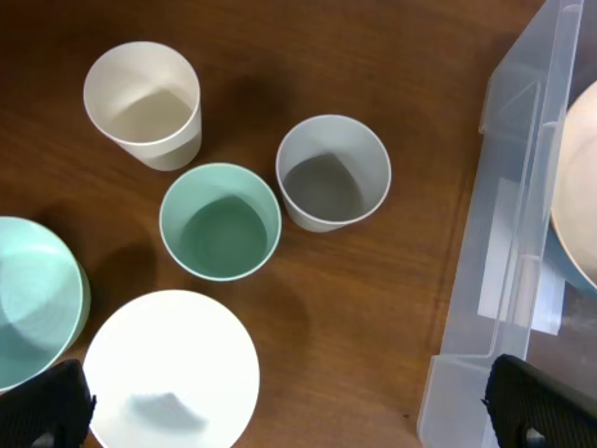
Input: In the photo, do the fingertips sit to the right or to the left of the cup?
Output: left
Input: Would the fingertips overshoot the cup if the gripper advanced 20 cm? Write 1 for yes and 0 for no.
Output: 0
